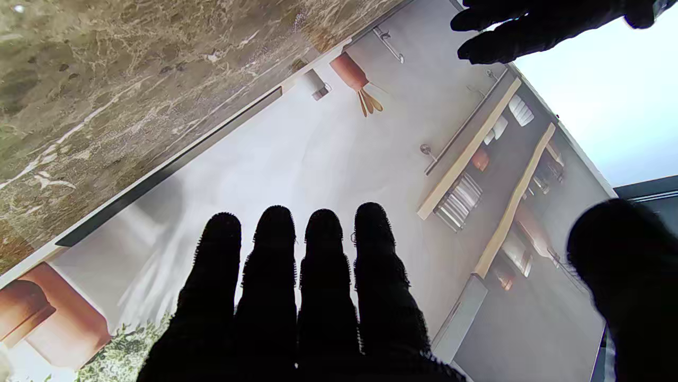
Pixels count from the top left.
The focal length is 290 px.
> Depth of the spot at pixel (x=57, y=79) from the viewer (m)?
About 0.189 meters.
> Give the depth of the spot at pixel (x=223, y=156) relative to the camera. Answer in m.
0.586 meters.
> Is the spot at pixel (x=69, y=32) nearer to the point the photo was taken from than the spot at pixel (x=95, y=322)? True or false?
True
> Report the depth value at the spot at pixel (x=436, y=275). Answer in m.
The depth is 0.671 meters.
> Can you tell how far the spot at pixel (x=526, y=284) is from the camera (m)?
Somewhere near 0.756 meters.
